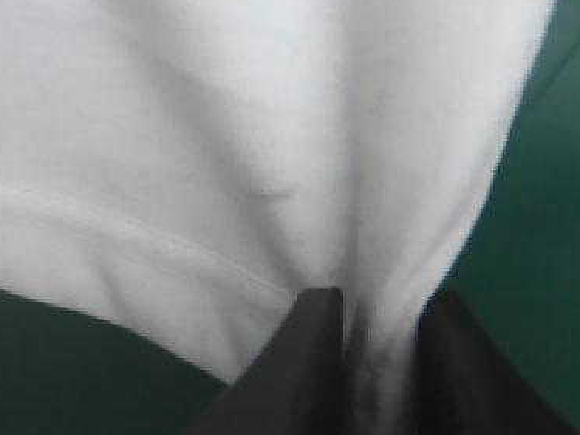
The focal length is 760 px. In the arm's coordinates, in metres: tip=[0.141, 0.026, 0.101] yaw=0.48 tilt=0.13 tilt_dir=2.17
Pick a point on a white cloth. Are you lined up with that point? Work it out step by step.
White cloth: pixel (206, 54)
Where the gripper would land: (379, 344)
Gap right in the picture ≈ -0.031 m
Gap up in the picture ≈ 0.043 m
Picture right, in the arm's axes = (cos(yaw), sin(yaw)) = (cos(0.48), sin(0.48)) = (0.887, 0.462)
Picture up, in the arm's axes = (-sin(yaw), cos(yaw)) = (-0.462, 0.887)
Move = gap right × picture right + gap up × picture up = -0.031 × (0.887, 0.462) + 0.043 × (-0.462, 0.887) = (-0.047, 0.024) m
New position = tip + move = (0.141, 0.026) + (-0.047, 0.024) = (0.094, 0.050) m
Length of the move = √((-0.047)² + 0.024²) = 0.053 m
Lined up (within 0.02 m)? 0.053 ≥ 0.02, so no
